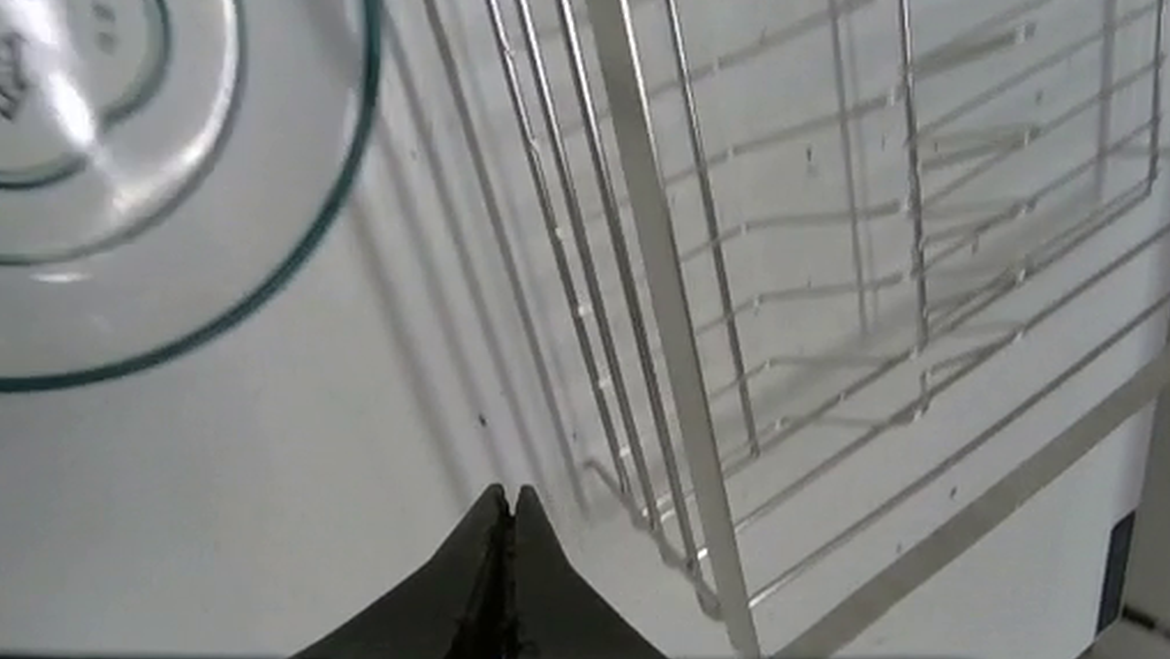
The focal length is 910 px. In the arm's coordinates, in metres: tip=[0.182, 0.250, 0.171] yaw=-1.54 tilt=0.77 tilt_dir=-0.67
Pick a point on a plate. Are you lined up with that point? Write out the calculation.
Plate: at (97, 51)
Spot straight below the gripper: (256, 316)
Offset right in the image ~ -0.036 m
Offset up in the image ~ 0.075 m
Image right, in the arm's axes = (cos(yaw), sin(yaw)) = (cos(-1.54), sin(-1.54)) = (0.031, -1.000)
Image up, in the arm's axes = (-sin(yaw), cos(yaw)) = (1.000, 0.031)
Move = offset right * image right + offset up * image up = -0.036 * (0.031, -1.000) + 0.075 * (1.000, 0.031) = (0.074, 0.038) m
Goal = tip + move = (0.182, 0.250) + (0.074, 0.038) = (0.256, 0.288) m
Length of the move = sqrt(0.074**2 + 0.038**2) = 0.083 m
Lined up (within 0.02 m)? 0.083 >= 0.02, so no
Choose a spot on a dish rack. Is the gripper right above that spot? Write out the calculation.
Dish rack: at (834, 93)
Spot straight below the gripper: (256, 316)
Offset right in the image ~ 0.242 m
Offset up in the image ~ 0.067 m
Image right, in the arm's axes = (cos(yaw), sin(yaw)) = (cos(-1.54), sin(-1.54)) = (0.031, -1.000)
Image up, in the arm's axes = (-sin(yaw), cos(yaw)) = (1.000, 0.031)
Move = offset right * image right + offset up * image up = 0.242 * (0.031, -1.000) + 0.067 * (1.000, 0.031) = (0.075, -0.240) m
Goal = tip + move = (0.182, 0.250) + (0.075, -0.240) = (0.257, 0.010) m
Length of the move = sqrt(0.075**2 + (-0.240)**2) = 0.251 m
Lined up (within 0.02 m)? 0.251 >= 0.02, so no
